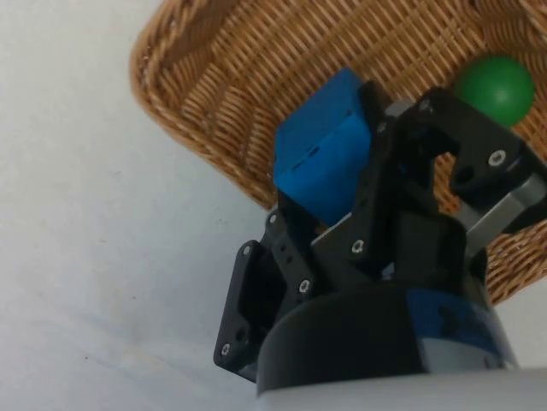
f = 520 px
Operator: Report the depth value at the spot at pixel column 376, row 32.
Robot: About 0.312 m.
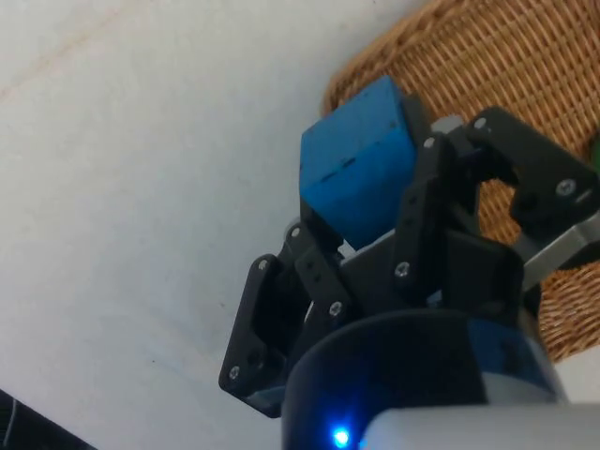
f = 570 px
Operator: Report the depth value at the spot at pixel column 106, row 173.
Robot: About 0.443 m.
